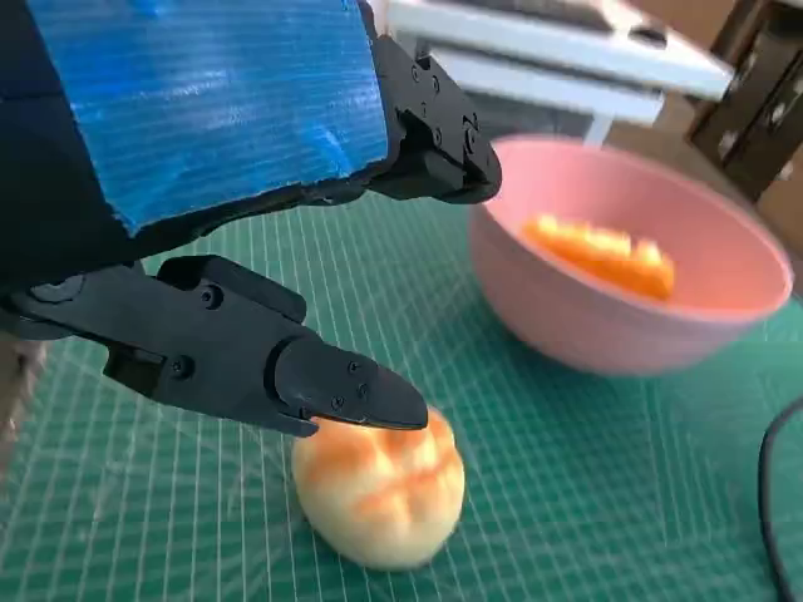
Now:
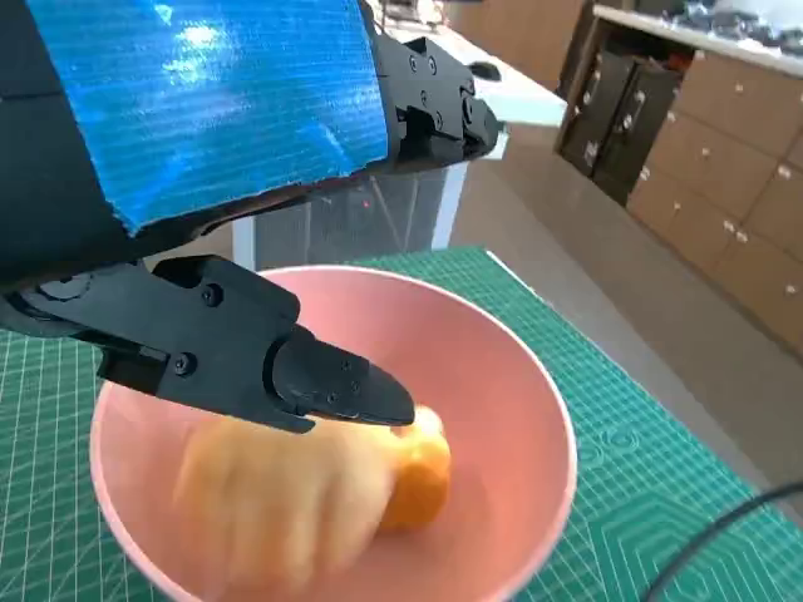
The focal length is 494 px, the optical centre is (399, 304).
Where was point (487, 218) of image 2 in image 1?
hidden
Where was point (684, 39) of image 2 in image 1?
out of view
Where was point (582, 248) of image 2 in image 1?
hidden
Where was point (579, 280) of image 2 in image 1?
hidden
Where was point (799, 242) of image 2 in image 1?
out of view
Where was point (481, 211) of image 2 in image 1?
hidden
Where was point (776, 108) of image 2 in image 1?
out of view
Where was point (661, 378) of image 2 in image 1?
hidden
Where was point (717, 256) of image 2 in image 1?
out of view
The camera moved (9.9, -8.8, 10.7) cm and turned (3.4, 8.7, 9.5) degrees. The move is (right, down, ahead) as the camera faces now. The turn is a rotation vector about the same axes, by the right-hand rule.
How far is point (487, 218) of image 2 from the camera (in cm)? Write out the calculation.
Same point in image 1: hidden, so can't triangulate
Estimated depth ≈ 243.5 cm
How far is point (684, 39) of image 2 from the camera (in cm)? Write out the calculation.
Same point in image 1: out of view, so can't triangulate
Estimated depth ≈ 246.4 cm
